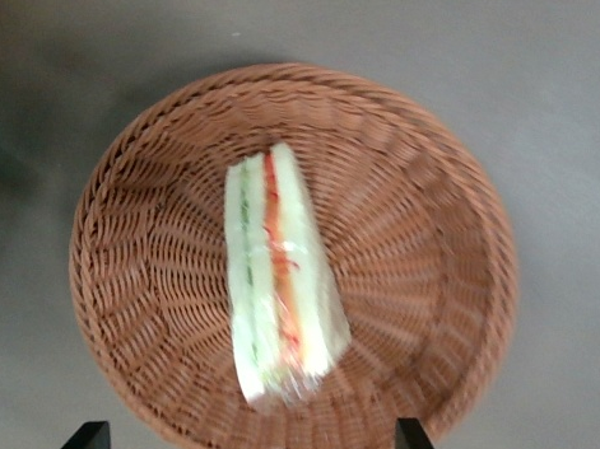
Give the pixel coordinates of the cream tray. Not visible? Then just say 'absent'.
absent
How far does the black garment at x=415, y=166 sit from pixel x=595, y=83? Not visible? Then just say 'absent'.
absent
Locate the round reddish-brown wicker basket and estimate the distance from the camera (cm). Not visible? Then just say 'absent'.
x=432, y=238, 34.5 centimetres
